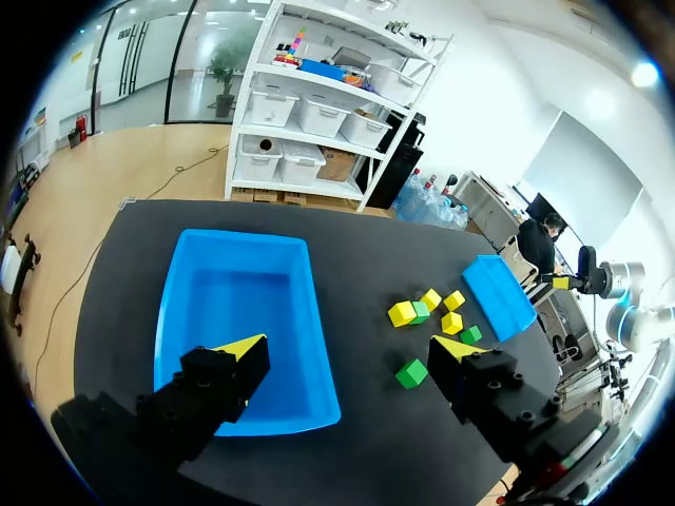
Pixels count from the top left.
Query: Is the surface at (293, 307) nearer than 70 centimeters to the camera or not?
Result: yep
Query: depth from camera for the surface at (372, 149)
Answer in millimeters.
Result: ~1463 millimeters
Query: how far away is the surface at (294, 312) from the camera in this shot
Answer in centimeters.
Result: ~29 centimeters
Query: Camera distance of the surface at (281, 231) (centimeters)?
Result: ~39 centimeters
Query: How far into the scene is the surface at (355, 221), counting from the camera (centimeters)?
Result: ~50 centimeters
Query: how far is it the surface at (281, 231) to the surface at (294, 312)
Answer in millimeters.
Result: ~163 millimeters
